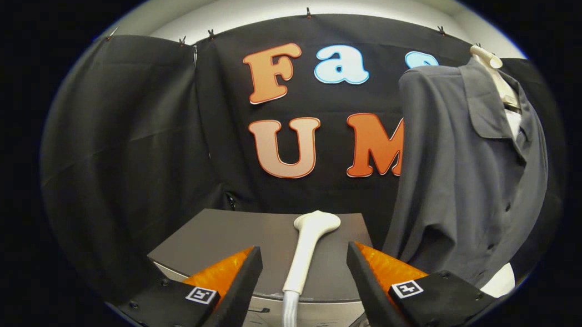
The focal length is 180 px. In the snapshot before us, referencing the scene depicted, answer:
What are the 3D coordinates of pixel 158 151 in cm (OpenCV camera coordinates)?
(-59.4, -7.5, 65.4)

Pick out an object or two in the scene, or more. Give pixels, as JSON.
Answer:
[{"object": "grey shirt", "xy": [463, 179]}]

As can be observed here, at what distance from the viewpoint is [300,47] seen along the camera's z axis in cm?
70.6

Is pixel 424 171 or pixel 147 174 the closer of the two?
pixel 424 171

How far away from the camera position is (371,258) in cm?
10.3

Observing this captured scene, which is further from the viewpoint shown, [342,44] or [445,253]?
[342,44]

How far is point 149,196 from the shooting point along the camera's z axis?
0.586 m

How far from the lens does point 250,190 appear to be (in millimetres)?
1033

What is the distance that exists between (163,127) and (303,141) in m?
0.671

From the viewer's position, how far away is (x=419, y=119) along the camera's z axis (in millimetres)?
186

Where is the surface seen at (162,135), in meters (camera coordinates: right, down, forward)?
(-0.588, -0.157, 0.674)

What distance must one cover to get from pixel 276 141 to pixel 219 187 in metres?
0.473

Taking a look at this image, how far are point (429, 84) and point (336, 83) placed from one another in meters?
0.633

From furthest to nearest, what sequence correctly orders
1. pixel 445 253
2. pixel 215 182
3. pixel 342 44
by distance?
pixel 215 182
pixel 342 44
pixel 445 253

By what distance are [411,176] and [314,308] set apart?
11.04 inches

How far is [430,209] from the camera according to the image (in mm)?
152

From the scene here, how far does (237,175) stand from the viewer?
1.007 metres

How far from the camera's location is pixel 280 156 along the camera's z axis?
2.890 ft
